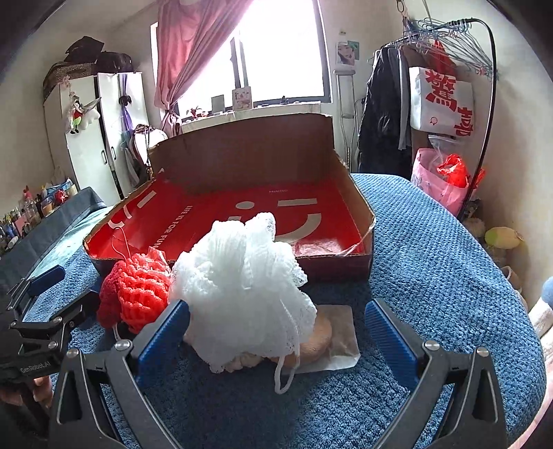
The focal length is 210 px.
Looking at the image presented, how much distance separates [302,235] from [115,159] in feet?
6.217

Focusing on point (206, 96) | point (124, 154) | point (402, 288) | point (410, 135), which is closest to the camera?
point (402, 288)

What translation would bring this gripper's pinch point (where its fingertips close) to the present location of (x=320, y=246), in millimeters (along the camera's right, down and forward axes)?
(49, -29, 110)

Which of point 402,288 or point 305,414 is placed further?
point 402,288

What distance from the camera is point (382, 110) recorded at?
0.863m

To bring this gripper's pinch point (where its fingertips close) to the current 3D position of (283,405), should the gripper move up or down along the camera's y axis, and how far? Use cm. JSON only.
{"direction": "down", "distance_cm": 7.4}

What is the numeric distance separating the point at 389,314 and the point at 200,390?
0.137 meters

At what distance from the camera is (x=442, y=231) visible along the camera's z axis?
0.236 metres

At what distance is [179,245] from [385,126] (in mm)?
1098

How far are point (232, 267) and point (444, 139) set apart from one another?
1013mm

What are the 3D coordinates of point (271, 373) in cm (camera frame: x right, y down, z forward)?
(-0.4, 9.6, 13.1)

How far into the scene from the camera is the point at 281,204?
13.57 inches

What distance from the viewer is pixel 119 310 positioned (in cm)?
15.1

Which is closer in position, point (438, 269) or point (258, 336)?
point (258, 336)

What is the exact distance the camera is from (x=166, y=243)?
28.2 cm

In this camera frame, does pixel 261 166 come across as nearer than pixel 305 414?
No

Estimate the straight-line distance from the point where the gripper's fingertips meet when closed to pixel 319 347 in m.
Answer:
0.047

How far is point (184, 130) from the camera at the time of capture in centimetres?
180.2

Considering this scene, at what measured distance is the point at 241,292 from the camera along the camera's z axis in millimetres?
104

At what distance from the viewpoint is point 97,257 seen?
0.743 feet

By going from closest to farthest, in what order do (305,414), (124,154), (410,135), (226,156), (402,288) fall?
(305,414) < (402,288) < (226,156) < (410,135) < (124,154)

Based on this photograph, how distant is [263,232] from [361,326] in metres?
0.111

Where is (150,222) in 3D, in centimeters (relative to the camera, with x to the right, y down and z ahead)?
(-22.3, -3.2, 32.7)

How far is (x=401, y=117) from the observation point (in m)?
0.797

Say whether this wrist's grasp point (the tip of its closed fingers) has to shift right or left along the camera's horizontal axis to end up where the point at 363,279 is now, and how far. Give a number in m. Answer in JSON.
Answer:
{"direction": "right", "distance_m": 0.081}

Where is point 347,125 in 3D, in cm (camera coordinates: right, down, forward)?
(61.0, -99.3, 158.0)

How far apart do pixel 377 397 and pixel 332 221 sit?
22.5 centimetres
